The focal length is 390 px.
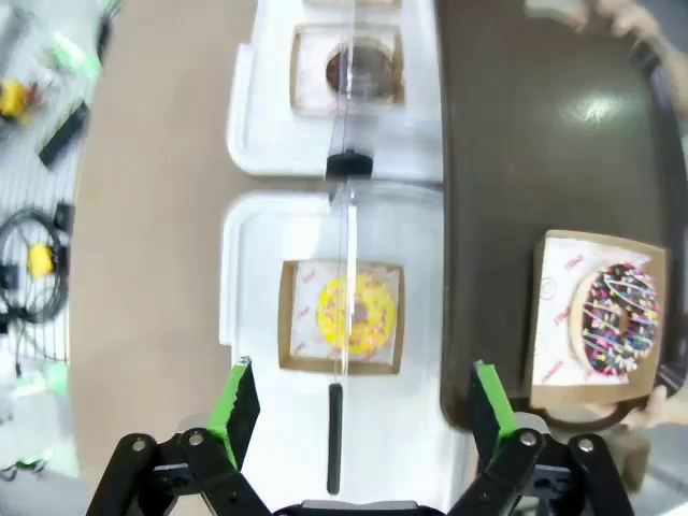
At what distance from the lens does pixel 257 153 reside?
0.48 meters

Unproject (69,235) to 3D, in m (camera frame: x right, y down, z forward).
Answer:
(-0.518, -0.060, 0.607)

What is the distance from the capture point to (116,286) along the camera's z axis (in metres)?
0.48

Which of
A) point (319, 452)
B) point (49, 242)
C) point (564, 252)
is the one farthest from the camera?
point (49, 242)

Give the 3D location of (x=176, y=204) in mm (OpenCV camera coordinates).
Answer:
(-224, -84, 486)

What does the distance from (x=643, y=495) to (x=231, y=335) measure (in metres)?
1.80

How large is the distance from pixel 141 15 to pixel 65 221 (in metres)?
0.40

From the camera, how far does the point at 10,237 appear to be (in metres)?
0.61

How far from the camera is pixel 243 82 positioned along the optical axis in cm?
46.8

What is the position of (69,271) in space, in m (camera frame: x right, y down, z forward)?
(-0.407, 0.005, 0.478)

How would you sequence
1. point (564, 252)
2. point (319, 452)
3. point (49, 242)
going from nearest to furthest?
point (564, 252), point (319, 452), point (49, 242)

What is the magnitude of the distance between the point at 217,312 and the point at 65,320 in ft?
1.31

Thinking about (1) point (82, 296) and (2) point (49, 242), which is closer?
(1) point (82, 296)

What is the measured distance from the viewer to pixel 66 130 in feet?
2.01

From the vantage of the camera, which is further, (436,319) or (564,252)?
(436,319)

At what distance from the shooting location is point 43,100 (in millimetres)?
628

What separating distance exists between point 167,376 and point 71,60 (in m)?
0.68

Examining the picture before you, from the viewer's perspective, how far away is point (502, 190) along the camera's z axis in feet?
0.98

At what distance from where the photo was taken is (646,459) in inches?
45.74

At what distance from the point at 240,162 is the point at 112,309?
0.885 ft

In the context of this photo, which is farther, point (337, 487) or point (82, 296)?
point (82, 296)

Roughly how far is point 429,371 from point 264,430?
22.4 centimetres

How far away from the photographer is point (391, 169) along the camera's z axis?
475 millimetres
